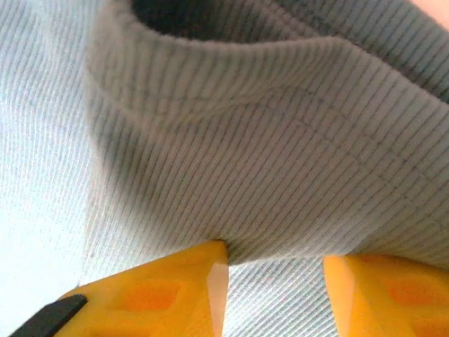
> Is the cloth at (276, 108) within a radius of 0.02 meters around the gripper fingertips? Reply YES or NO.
NO
